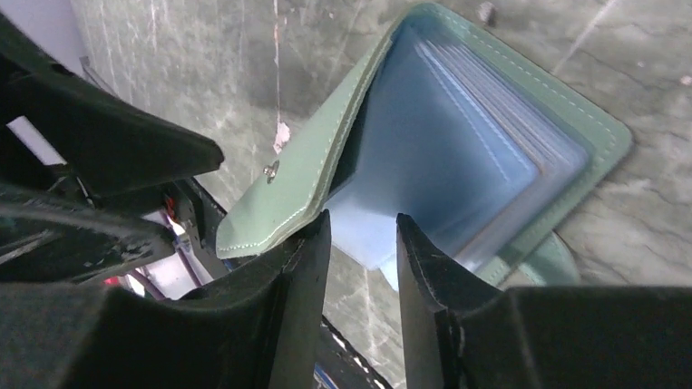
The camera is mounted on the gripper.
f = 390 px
### Swinging the camera left or right: which one points it more at the wallet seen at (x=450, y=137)?
A: left B: right
B

### Would the test x < width / 2 evaluate to true for the wallet?
A: yes B: no
B

